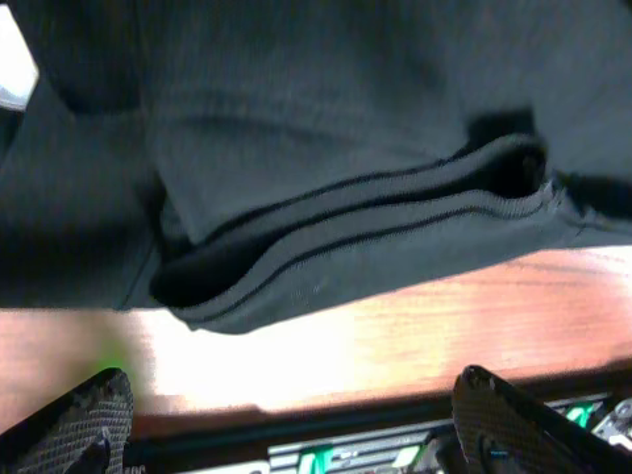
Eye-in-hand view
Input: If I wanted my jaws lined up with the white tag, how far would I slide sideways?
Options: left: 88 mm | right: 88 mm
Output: left: 88 mm
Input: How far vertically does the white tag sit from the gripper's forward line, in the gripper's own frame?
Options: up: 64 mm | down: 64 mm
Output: up: 64 mm
